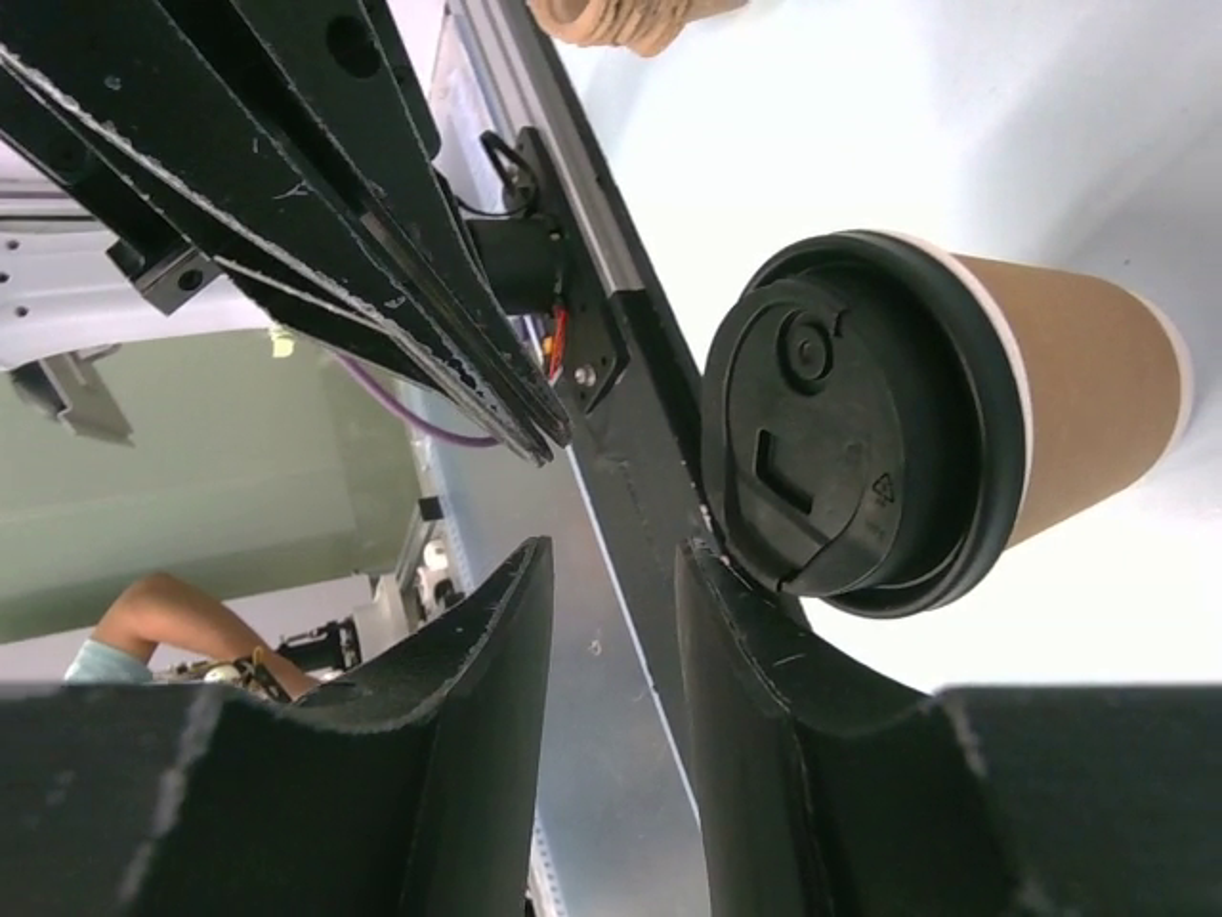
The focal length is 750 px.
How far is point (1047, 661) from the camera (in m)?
0.238
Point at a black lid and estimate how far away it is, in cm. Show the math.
Pixel: (863, 476)
Edges: (863, 234), (863, 612)
Size in the image = 612 - 234 = 378 px
Actual size: about 8.3 cm
Depth = focal length * actual size / size in the image = 750 * 8.3 / 378 = 16.5 cm
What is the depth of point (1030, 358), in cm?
14.6
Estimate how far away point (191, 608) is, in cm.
102.5
